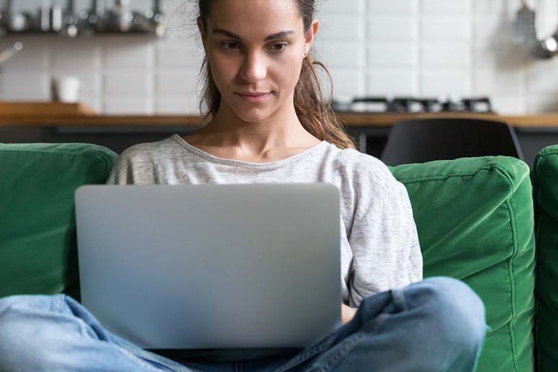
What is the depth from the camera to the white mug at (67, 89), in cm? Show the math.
Opposite edges: (50, 89), (80, 89)
True size across the view ≈ 13.1 cm
Size in the image = 80 − 50 = 30 px
Focal length ≈ 970 px
Distance from the camera = focal length × true size / size in the image = 970 × 13.1 / 30 = 423.6 cm
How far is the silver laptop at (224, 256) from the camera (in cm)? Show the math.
Opposite edges: (78, 266), (339, 266)
True size across the view ≈ 34.7 cm
Size in the image = 339 − 78 = 261 px
Distance from the camera = focal length × true size / size in the image = 970 × 34.7 / 261 = 129.0 cm
